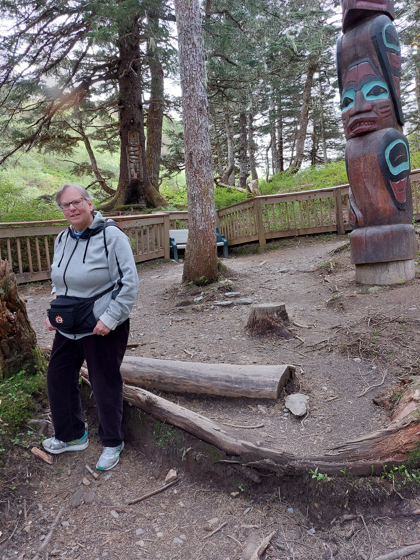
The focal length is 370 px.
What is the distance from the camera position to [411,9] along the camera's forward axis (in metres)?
15.1

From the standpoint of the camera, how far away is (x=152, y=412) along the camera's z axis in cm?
274

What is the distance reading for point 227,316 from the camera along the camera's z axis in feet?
17.0

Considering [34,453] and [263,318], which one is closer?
[34,453]

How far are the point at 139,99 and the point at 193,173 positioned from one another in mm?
7102

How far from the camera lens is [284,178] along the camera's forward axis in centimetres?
1597

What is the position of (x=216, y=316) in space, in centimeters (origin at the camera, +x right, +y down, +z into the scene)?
(9, 52, 527)

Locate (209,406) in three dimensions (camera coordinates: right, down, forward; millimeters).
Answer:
(-2, 1038, 3033)

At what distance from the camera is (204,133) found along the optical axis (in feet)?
20.5

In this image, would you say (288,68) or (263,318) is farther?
(288,68)

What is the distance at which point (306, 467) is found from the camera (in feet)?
6.76

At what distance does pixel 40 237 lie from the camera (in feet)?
26.5

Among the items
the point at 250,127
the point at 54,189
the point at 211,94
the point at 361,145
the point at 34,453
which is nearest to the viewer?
the point at 34,453

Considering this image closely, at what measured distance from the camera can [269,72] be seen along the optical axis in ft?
49.1

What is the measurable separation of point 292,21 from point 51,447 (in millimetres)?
14867

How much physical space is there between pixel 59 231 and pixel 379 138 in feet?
21.1

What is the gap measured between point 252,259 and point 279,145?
16.5m

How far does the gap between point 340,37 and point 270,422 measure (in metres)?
5.71

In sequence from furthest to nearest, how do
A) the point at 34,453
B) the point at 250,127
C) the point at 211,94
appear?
the point at 250,127 > the point at 211,94 > the point at 34,453

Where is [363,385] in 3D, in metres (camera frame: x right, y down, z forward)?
(1.30, 0.89, 3.12)

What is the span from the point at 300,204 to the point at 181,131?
11.1 meters

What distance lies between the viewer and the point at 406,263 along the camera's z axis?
16.8 ft

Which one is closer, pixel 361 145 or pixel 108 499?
pixel 108 499
